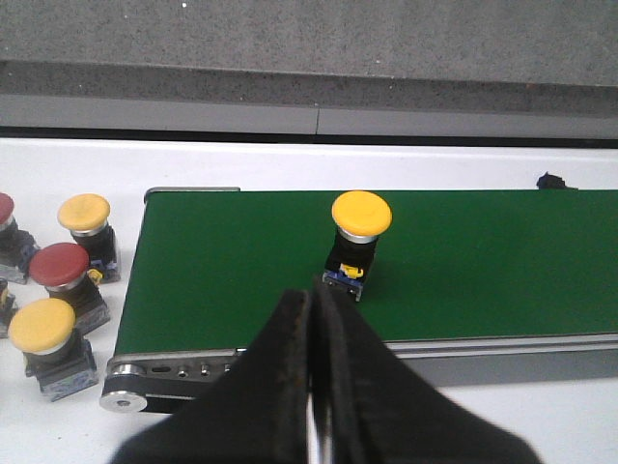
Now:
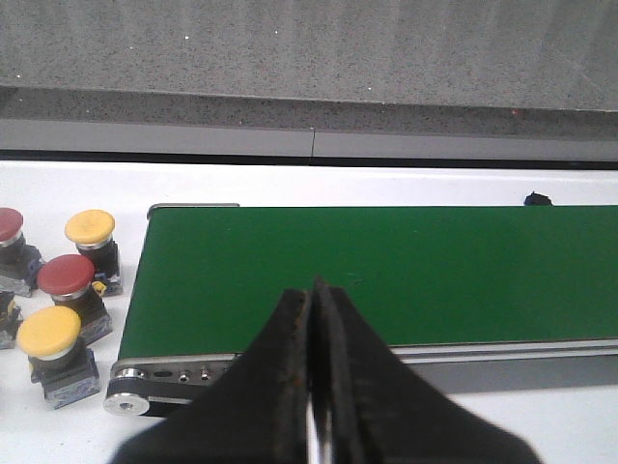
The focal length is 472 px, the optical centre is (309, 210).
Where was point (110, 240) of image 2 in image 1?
[106, 225]
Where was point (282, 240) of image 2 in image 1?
[285, 226]
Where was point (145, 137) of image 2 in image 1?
[141, 113]
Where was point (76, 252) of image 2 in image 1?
[71, 240]
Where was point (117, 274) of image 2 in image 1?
[114, 260]
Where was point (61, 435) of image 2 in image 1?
[58, 429]
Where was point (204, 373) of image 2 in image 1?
[203, 369]
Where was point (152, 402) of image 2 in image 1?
[150, 399]
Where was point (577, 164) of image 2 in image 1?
[594, 142]
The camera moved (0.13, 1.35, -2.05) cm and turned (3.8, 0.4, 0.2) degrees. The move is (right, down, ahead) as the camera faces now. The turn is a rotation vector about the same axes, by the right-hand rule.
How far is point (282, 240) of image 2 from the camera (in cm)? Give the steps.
Same point in image 1: (285, 226)
Lens distortion: small
With the camera's turn undone = (285, 226) rotated by (-3.8, -0.4, -0.2) degrees = (282, 258)
Parallax in y = 258 - 240 = 18 px
Pixels from centre = 258 - 210 = 48 px
Depth = (focal length × move down - pixels from centre × move ahead) / parallax = (472 × 1.35 - 48 × (-2.05)) / 18 = (637.2 - (-98.4)) / 18 = 735.6 / 18 = 40.9 cm
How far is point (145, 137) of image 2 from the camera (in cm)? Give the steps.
Same point in image 1: (141, 113)
Lens distortion: small
With the camera's turn undone = (141, 113) rotated by (-3.8, -0.4, -0.2) degrees = (139, 146)
Parallax in y = 146 - 137 = 9 px, too small to triangulate
Depth ≈ 56.1 cm
